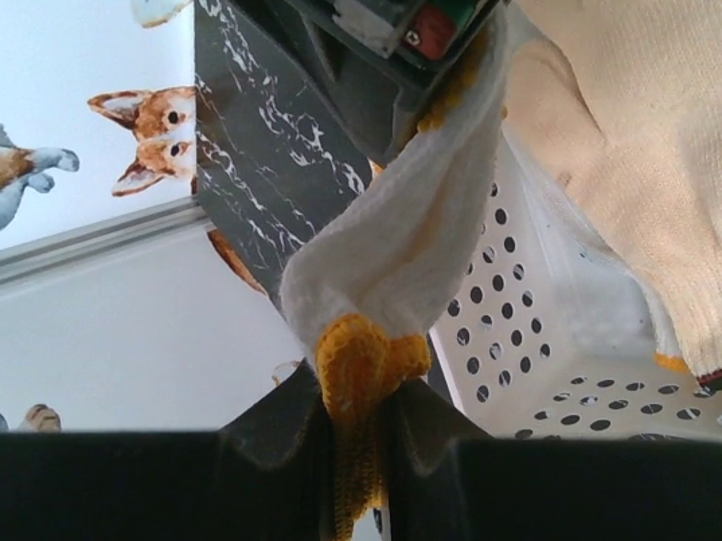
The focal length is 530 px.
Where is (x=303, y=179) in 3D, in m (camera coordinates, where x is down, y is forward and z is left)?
(-0.078, 0.454, 0.050)

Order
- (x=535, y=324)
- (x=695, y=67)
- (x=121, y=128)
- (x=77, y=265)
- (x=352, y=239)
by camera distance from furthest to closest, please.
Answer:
1. (x=77, y=265)
2. (x=121, y=128)
3. (x=535, y=324)
4. (x=695, y=67)
5. (x=352, y=239)

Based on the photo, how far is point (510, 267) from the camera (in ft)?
0.862

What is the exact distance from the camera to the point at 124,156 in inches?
24.42

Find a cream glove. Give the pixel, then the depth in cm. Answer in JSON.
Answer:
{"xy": [668, 153], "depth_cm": 18.0}

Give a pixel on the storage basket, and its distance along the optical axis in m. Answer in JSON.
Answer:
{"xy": [534, 341], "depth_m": 0.267}

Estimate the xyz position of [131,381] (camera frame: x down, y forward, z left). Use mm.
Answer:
(123, 577, 253)

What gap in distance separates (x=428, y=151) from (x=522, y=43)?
13.9 centimetres

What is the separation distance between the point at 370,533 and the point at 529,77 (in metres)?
0.472

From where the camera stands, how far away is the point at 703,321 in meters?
0.189

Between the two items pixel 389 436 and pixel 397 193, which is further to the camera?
pixel 397 193

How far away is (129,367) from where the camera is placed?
1.931 ft

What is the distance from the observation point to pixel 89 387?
562 mm

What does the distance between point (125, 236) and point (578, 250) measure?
591 mm

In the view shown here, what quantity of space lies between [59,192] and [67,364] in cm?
19.6

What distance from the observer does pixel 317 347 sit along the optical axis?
102 mm

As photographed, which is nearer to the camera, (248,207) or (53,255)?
(248,207)

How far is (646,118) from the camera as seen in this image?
18.2 centimetres

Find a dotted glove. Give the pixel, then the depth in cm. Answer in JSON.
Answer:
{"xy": [399, 234], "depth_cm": 11.3}

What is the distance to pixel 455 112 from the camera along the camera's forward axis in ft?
0.369
